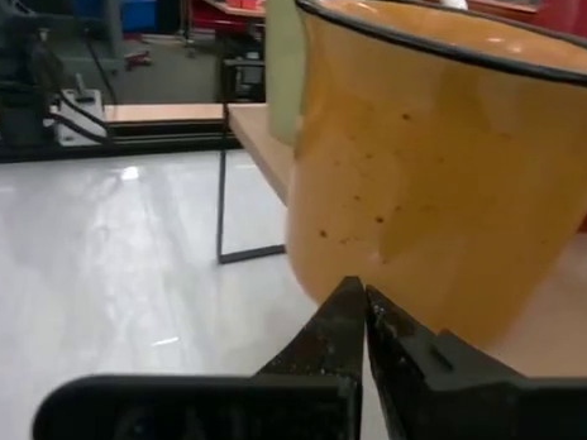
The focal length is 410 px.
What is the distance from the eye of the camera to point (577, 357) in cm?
14.2

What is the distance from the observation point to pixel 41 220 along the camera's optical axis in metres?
0.40

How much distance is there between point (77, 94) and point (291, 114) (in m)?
0.46

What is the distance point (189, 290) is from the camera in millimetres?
351

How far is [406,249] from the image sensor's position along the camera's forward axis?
118mm

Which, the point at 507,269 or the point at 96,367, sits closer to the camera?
the point at 507,269

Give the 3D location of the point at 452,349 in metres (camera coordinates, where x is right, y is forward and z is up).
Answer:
(0.026, 0.065, -0.021)

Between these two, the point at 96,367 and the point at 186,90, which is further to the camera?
the point at 186,90

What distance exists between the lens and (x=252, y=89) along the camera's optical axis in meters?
2.83

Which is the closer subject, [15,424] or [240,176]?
[15,424]

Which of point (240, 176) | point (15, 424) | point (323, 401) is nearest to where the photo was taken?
point (323, 401)

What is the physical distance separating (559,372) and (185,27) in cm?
424.0

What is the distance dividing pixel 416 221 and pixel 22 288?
13.13 inches

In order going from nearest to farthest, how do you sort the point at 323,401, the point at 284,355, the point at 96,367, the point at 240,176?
the point at 323,401, the point at 284,355, the point at 96,367, the point at 240,176

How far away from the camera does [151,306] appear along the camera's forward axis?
0.33 meters

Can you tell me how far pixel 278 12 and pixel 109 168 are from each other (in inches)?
13.54

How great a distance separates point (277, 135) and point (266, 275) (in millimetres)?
155

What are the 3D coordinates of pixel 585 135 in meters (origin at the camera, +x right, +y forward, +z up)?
(0.069, 0.093, 0.020)

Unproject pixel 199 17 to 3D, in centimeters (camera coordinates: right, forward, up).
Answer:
(-80.2, 354.4, 173.5)

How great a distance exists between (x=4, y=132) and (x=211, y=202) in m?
0.24

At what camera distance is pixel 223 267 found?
38.0 cm

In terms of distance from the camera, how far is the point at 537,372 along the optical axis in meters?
0.13

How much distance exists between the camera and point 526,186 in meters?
0.10
